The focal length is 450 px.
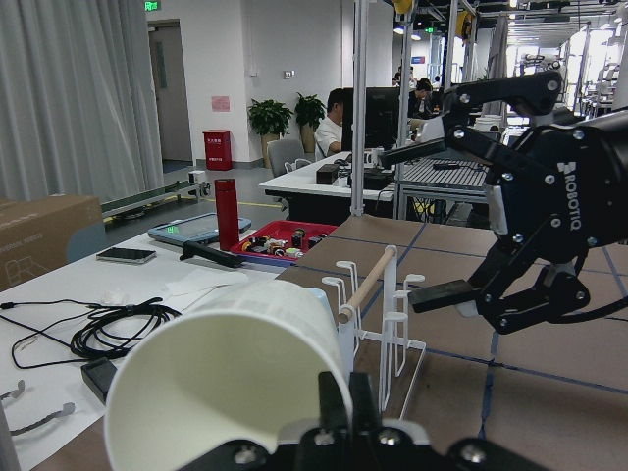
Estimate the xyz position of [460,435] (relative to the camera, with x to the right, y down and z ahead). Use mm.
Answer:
(185, 253, 582)

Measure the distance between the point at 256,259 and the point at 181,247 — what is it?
29.7cm

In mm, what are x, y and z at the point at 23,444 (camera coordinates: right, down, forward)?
(-433, 305, 667)

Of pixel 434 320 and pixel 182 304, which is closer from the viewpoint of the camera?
pixel 434 320

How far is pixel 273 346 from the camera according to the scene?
0.207 metres

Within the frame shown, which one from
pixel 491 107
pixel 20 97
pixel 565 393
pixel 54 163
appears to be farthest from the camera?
pixel 54 163

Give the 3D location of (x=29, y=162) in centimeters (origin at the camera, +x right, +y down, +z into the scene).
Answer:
(-219.0, -57.4, 347.1)

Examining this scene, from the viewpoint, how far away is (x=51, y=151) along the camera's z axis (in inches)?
142.22

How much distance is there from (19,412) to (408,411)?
617 millimetres

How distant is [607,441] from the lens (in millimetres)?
570

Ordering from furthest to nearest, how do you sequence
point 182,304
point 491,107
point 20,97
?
1. point 20,97
2. point 182,304
3. point 491,107

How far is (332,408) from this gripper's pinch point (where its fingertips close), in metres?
0.031

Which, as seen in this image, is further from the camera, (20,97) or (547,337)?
(20,97)

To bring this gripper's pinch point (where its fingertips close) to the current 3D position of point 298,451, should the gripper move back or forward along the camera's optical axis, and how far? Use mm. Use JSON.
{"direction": "back", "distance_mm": 51}

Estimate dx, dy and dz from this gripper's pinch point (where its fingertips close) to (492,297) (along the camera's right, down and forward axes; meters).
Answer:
(0.093, -0.021, 0.114)

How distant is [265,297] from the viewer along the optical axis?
16.9cm

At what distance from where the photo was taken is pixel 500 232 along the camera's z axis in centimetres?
26.7

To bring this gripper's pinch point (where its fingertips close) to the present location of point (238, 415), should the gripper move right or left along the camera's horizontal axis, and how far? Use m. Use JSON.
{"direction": "left", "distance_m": 0.046}

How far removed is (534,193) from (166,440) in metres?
0.223

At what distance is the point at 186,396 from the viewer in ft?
0.603

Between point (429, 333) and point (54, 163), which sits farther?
point (54, 163)

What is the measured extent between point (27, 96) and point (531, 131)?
402.1 centimetres

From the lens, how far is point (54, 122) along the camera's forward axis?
3610 mm

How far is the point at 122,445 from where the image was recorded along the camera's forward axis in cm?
14.8

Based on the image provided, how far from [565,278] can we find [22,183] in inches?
156.44

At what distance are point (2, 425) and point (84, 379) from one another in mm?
342

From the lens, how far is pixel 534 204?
25.9 centimetres
